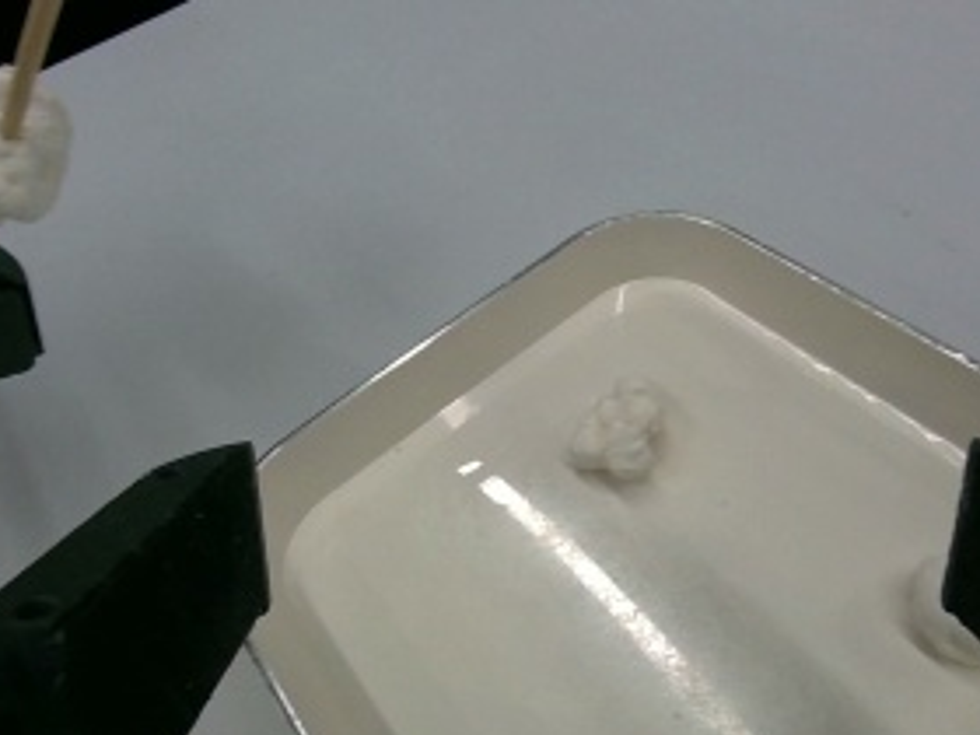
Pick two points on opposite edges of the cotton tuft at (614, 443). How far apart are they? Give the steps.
Physical span ≈ 2.2 cm
Edges: (610, 476), (623, 386)
Span in the image = √((623 - 610)² + (476 - 386)²) = 91 px
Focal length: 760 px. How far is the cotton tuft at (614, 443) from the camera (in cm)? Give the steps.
Distance from the camera = focal length · physical span / span in the image = 760 · 2.2 / 91 = 18.4 cm
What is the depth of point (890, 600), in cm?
14.7
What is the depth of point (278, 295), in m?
0.244
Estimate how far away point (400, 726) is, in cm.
15.2
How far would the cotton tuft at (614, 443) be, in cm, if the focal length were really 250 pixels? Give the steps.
Distance from the camera = focal length · physical span / span in the image = 250 · 2.2 / 91 = 6.0 cm
